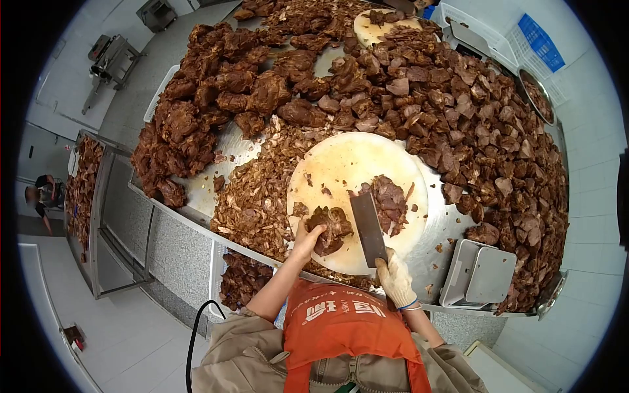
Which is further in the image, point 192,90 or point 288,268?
point 192,90

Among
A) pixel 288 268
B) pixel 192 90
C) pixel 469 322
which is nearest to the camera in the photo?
pixel 288 268

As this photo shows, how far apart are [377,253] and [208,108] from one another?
0.687 meters

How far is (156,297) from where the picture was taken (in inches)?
54.28

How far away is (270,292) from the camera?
0.398m

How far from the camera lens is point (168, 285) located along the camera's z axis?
1.388 meters

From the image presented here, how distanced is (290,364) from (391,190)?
50.2cm

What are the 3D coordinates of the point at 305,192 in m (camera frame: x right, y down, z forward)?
(-0.059, -0.020, 0.591)

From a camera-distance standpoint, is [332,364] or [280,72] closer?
[332,364]

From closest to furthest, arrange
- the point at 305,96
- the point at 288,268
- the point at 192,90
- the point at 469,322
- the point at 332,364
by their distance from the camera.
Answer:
the point at 332,364, the point at 288,268, the point at 192,90, the point at 305,96, the point at 469,322

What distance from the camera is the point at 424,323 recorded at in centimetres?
34.0

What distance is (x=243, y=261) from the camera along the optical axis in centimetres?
112.2

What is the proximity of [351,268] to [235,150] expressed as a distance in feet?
1.825

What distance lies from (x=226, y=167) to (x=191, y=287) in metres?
1.464

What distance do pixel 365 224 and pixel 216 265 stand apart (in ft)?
3.298

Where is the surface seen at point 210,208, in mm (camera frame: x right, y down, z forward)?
(-400, 34, 627)

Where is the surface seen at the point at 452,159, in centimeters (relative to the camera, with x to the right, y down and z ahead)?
(42.0, -13.1, 56.4)

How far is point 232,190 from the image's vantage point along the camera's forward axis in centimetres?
60.3

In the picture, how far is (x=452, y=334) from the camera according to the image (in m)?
1.336

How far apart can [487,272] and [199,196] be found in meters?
1.000

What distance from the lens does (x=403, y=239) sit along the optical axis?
1.886ft

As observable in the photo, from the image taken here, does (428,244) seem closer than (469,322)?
Yes

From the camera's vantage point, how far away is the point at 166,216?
1480mm
